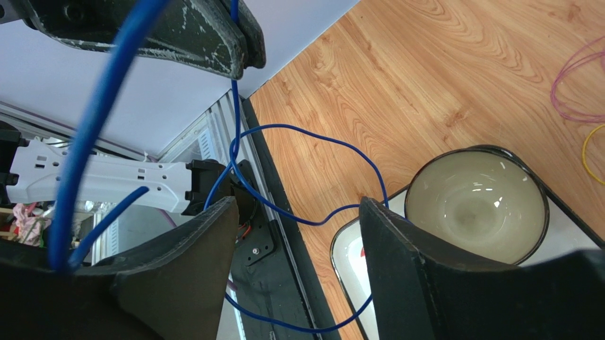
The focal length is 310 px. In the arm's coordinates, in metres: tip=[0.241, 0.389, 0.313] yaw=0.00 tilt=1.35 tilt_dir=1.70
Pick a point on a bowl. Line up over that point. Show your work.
Bowl: at (475, 197)
Where the gripper would land: (424, 267)
Offset right in the image ≈ 0.074 m
Offset up in the image ≈ 0.071 m
Image right, in the arm's axes = (cos(yaw), sin(yaw)) = (cos(0.00), sin(0.00)) = (1.000, 0.000)
Image up, in the arm's axes = (-sin(yaw), cos(yaw)) = (0.000, 1.000)
Move = offset right × image right + offset up × image up = 0.074 × (1.000, 0.000) + 0.071 × (0.000, 1.000) = (0.074, 0.071) m
Goal = tip + move = (0.241, 0.389) + (0.074, 0.071) = (0.315, 0.460) m
Length of the move = √(0.074² + 0.071²) = 0.103 m
Lined up before moving (within 0.02 m)? 0.103 ≥ 0.02, so no
